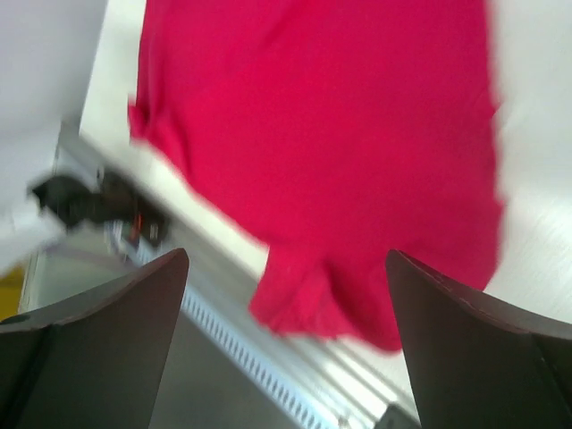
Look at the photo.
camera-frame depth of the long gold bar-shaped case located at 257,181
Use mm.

This image doesn't seem to have a long gold bar-shaped case in it.

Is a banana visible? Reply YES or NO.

NO

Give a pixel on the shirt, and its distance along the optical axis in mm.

340,125, 392 millimeters

